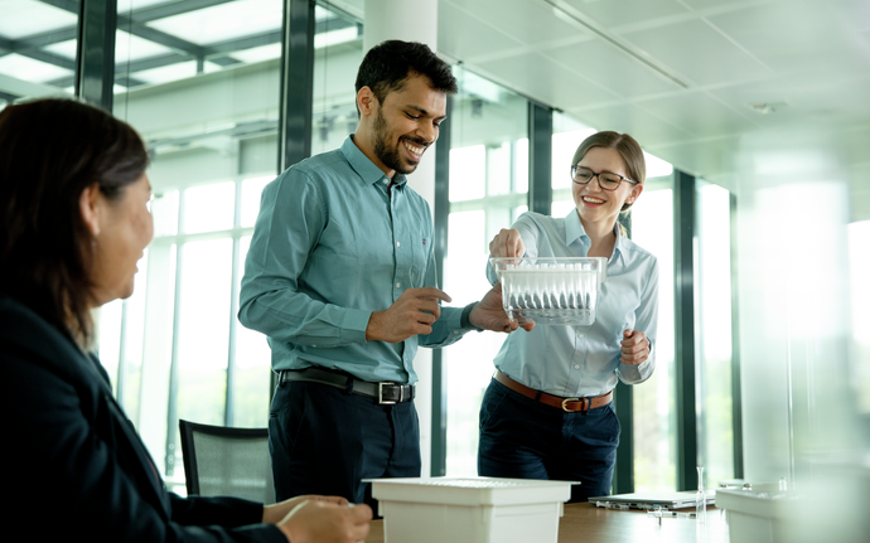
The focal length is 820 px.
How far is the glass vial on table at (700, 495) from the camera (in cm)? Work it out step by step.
Opposite edges: (701, 466), (701, 524)
Real span ≈ 10.9 cm
Span in pixels = 524 - 466 = 58 px
Distance from the camera = focal length * real span / span in pixels = 820 * 10.9 / 58 = 154.1 cm
